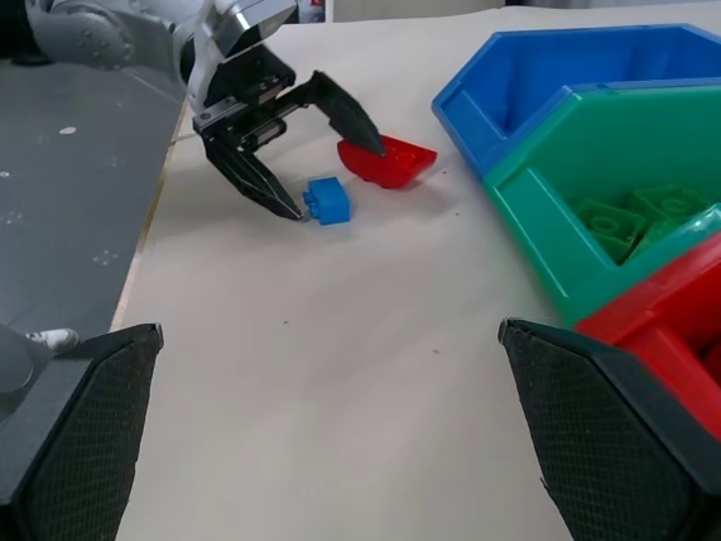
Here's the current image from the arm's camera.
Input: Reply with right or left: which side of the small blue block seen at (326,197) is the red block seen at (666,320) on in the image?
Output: Right
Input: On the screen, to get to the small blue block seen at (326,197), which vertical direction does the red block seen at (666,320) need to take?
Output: Up
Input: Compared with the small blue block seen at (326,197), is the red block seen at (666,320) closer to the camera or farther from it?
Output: Closer
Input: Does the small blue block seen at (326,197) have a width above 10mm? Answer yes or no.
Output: Yes
